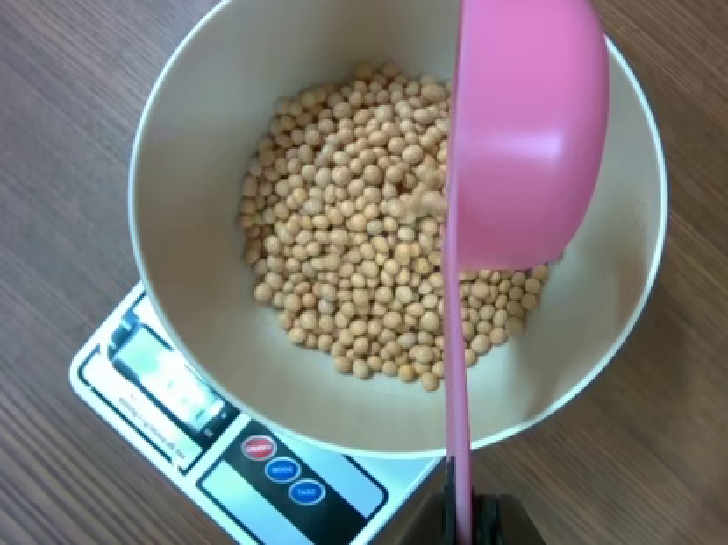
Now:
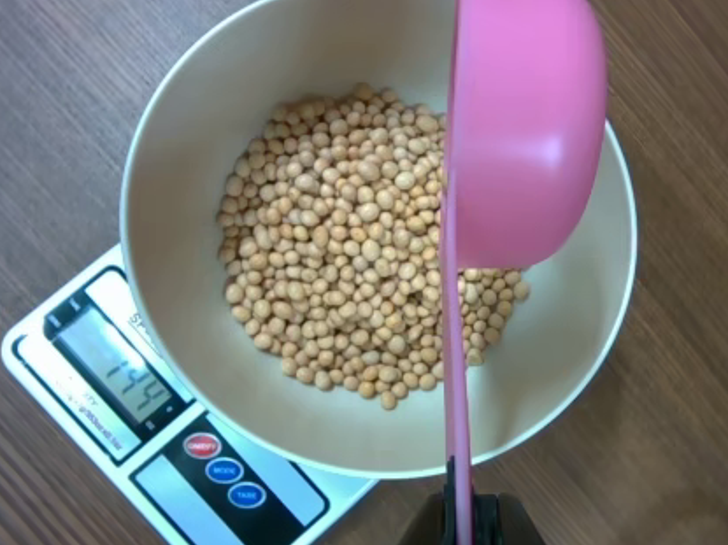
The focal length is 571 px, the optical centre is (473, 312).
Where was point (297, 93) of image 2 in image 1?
[299, 85]
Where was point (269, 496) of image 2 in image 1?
[328, 491]
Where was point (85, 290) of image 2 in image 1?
[133, 310]
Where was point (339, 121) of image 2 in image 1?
[342, 104]
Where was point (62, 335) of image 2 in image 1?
[119, 356]
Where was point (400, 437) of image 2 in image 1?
[440, 416]
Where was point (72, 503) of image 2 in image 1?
[152, 514]
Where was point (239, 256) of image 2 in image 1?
[264, 255]
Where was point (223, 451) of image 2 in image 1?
[279, 451]
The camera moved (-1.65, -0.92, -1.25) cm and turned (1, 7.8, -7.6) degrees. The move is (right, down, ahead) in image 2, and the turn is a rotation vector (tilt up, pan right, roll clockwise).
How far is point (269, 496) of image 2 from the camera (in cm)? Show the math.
Match in image 1: (328, 491)
Lens distortion: small
Without the rotation = (328, 491) rotated by (-1, -7.8, 7.6) degrees = (216, 484)
Shift in x = 216 − 269 = -53 px
Pixels from centre = 216 − 473 = -257 px
Depth = (focal length × move right − pixels from centre × move ahead) / shift = (571 × (-1.65) − (-257) × (-1.25)) / (-53) = (-942.15 − 321.25) / (-53) = -1263.4 / (-53) = 23.8 cm
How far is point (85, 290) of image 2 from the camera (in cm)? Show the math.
Match in image 1: (133, 310)
Lens distortion: small
Without the rotation = (133, 310) rotated by (-1, -7.8, 7.6) degrees = (21, 265)
Shift in x = 21 − 85 = -64 px
Pixels from centre = 21 − 473 = -452 px
Depth = (focal length × move right − pixels from centre × move ahead) / shift = (571 × (-1.65) − (-452) × (-1.25)) / (-64) = (-942.15 − 565) / (-64) = -1507.15 / (-64) = 23.5 cm
